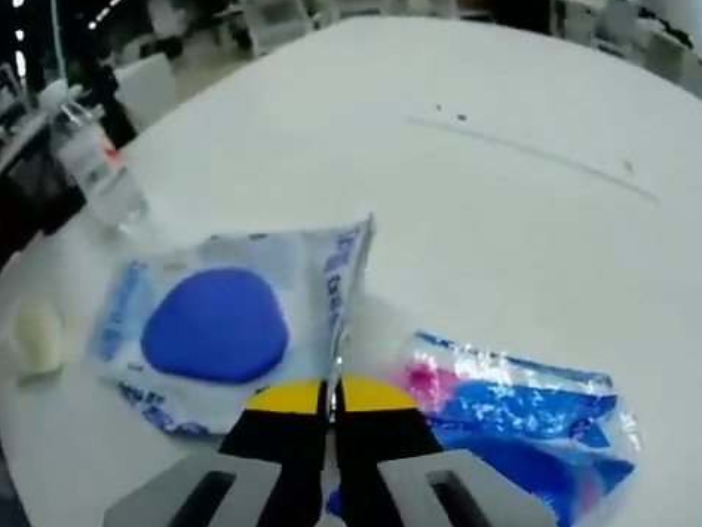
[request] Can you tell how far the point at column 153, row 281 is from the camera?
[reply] Around 8 inches
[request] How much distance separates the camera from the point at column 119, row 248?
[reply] Around 10 inches
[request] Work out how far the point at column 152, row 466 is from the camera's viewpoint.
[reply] Around 5 inches
